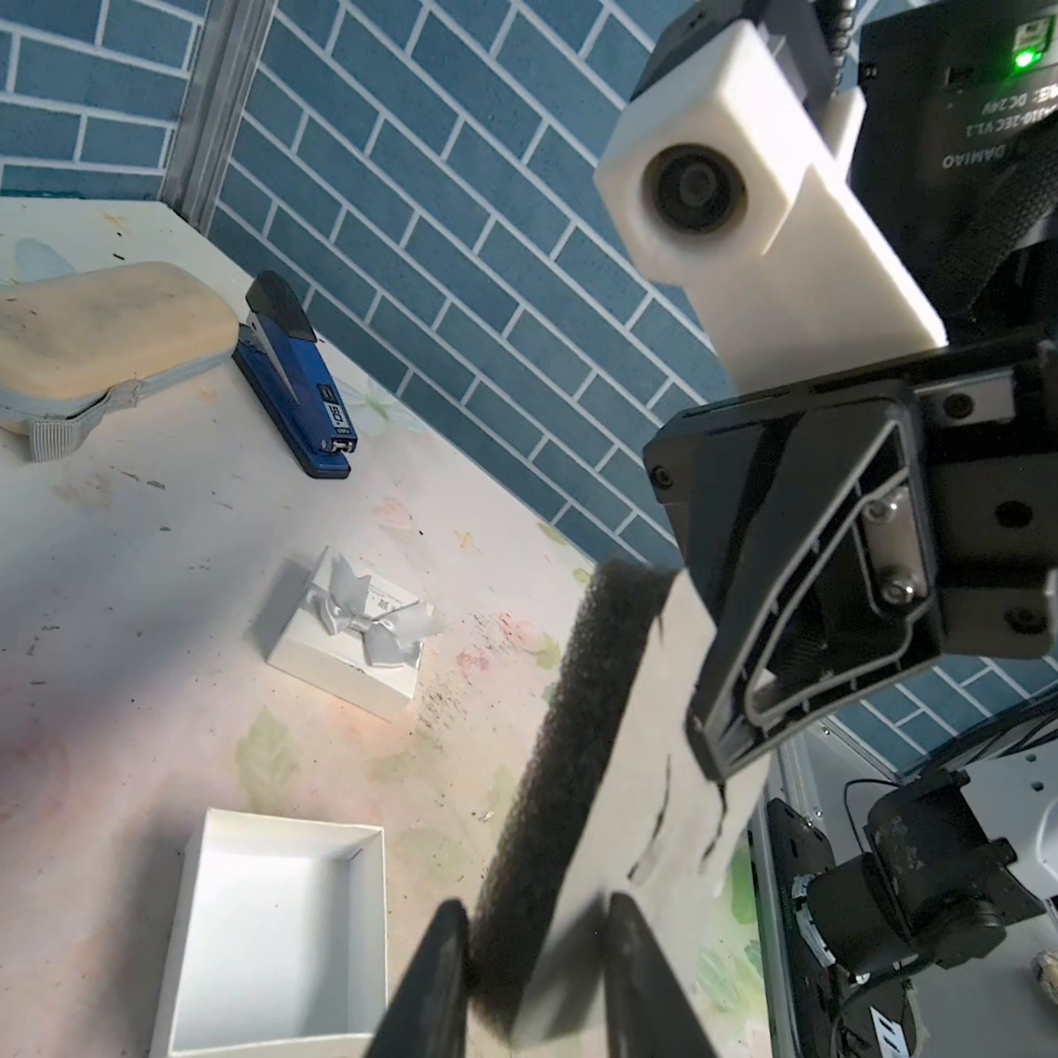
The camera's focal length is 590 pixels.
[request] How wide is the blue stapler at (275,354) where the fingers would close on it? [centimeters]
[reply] It's about 5.5cm across.
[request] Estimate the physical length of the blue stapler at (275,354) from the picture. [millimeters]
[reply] Maybe 150mm.
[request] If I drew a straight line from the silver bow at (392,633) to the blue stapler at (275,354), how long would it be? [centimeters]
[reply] It's about 23.1cm.
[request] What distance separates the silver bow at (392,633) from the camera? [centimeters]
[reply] The silver bow at (392,633) sits about 33.8cm away.
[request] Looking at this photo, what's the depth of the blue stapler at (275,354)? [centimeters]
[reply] The camera is 43.3cm from the blue stapler at (275,354).
